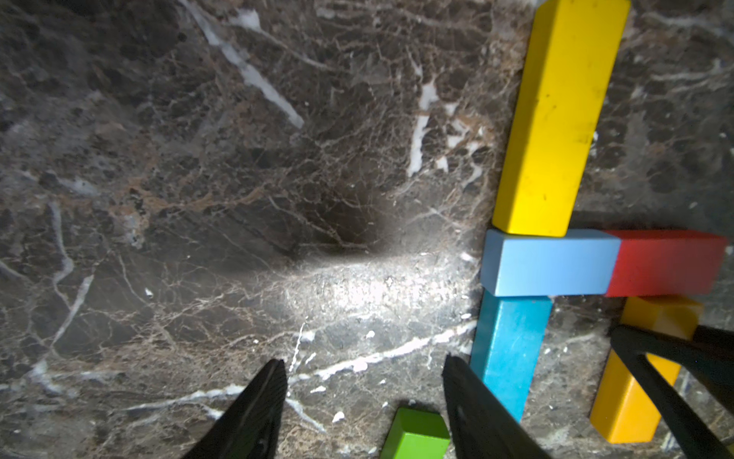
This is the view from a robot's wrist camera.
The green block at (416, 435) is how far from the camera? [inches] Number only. 5.7
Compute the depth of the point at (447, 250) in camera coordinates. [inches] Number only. 5.3
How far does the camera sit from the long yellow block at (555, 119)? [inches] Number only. 4.2
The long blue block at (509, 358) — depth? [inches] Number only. 5.4
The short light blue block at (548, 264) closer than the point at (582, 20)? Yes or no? No.
